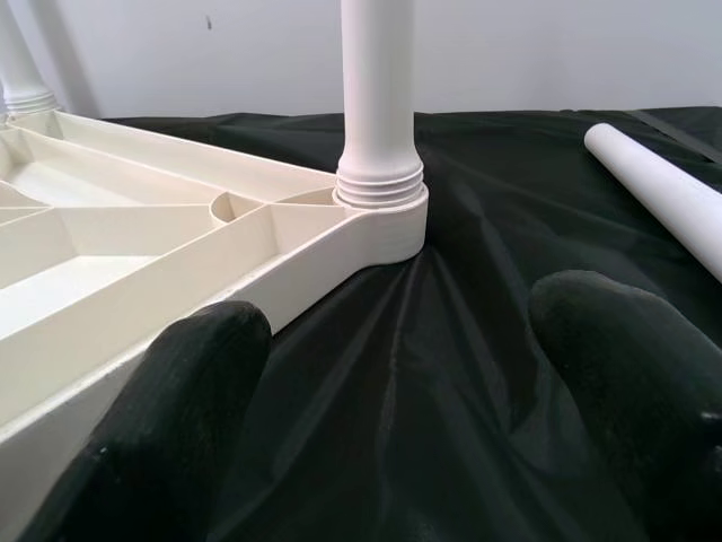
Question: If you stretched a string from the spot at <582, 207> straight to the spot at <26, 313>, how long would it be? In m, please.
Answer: Close to 0.356 metres.

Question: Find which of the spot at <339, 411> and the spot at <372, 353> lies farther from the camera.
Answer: The more distant is the spot at <372, 353>.

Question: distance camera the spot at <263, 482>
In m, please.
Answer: 0.159 metres.

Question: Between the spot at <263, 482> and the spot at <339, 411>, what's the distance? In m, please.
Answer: About 0.040 metres apart.

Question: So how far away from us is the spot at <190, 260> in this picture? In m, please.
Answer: Around 0.240 metres.

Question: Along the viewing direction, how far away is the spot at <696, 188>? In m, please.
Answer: That's 0.272 metres.

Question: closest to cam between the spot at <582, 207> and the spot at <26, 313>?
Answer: The spot at <26, 313> is nearer.

